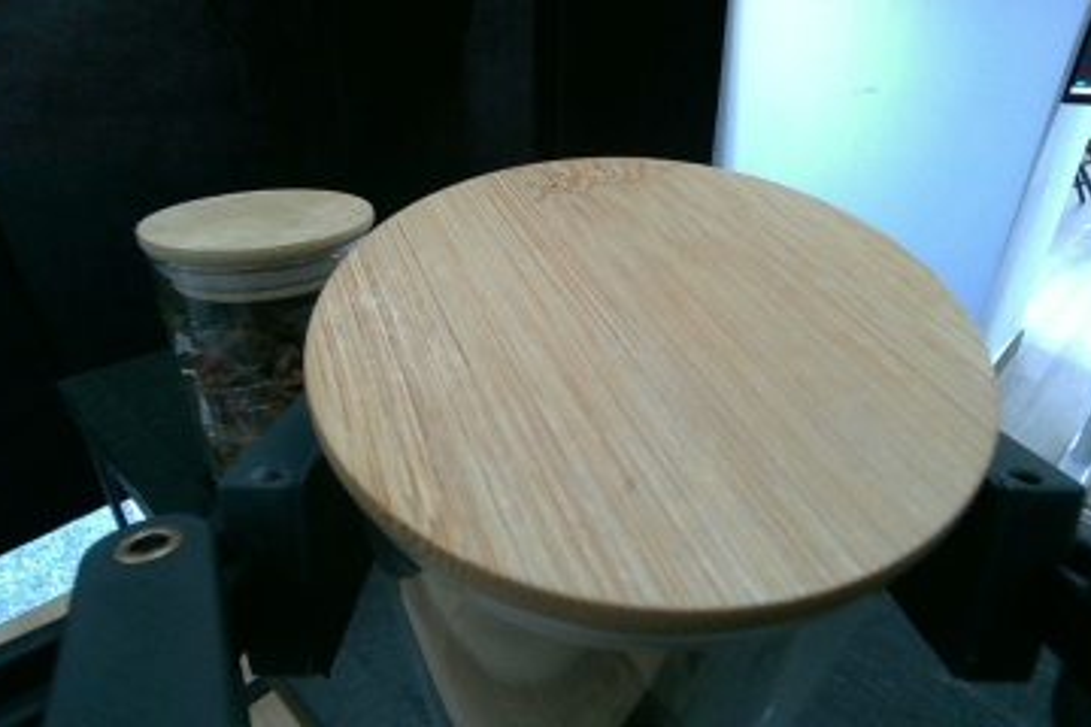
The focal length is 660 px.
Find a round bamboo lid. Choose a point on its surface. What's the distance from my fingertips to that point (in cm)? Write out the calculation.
Where the fingertips would meet: at (604, 400), depth ≈ 11.2 cm
Round bamboo lid: at (653, 377), depth ≈ 6.9 cm
Forward = object depth − fingertip depth = 6.9 − 11.2 = -4.3 cm
Right of the fingertips ≈ 0.2 cm
Down from the fingertips ≈ -0.5 cm
Total distance = √(forward² + right² + down²) = √((-4.3)² + 0.2² + (-0.5)²) = 4.3 cm
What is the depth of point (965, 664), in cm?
7.3
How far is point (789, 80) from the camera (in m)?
1.58
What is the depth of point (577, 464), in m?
0.06
